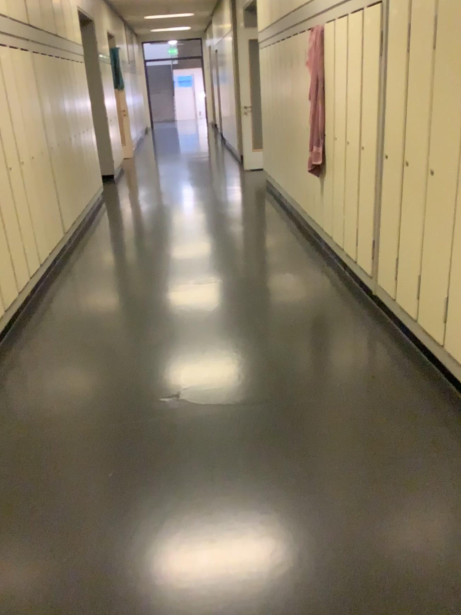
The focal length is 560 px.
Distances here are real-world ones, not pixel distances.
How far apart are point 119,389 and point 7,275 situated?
1232 millimetres

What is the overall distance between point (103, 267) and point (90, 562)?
10.5ft

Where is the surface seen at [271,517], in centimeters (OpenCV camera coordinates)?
(14, 73, 197)

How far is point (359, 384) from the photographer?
9.07 ft

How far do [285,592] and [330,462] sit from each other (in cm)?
64

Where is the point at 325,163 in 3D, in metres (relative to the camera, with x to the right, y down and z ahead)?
(0.75, -1.15, 4.46)

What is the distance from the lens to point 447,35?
2.30 meters

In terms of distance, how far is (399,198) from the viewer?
300 centimetres

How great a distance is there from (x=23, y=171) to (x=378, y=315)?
2679 millimetres

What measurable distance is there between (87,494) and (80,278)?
2657 mm

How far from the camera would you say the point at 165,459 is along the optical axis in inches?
91.2

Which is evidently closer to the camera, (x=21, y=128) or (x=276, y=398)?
(x=276, y=398)

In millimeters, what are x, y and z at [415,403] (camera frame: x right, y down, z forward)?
(847, 438, 2580)

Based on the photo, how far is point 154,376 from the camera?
2.97m

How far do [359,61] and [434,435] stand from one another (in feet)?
7.62

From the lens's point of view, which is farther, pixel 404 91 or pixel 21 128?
pixel 21 128

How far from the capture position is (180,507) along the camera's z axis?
204cm

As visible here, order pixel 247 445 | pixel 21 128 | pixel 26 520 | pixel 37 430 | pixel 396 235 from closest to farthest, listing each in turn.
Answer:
pixel 26 520
pixel 247 445
pixel 37 430
pixel 396 235
pixel 21 128

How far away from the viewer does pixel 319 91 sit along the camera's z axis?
4461 mm

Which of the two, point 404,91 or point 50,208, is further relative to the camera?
point 50,208

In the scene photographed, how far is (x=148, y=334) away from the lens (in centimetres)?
346

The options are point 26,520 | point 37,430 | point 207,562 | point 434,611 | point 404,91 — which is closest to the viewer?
point 434,611

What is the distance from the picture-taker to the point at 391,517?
1.93 metres
